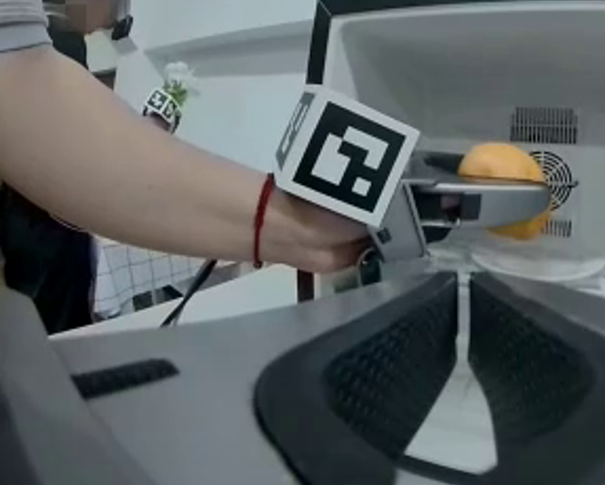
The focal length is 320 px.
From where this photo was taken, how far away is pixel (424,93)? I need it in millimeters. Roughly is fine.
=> Approx. 376mm.
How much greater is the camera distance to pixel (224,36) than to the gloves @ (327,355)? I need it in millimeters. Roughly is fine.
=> This photo doesn't show any gloves.
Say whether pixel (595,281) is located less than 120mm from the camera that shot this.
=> No.
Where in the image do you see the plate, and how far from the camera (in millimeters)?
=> (538,266), 268mm
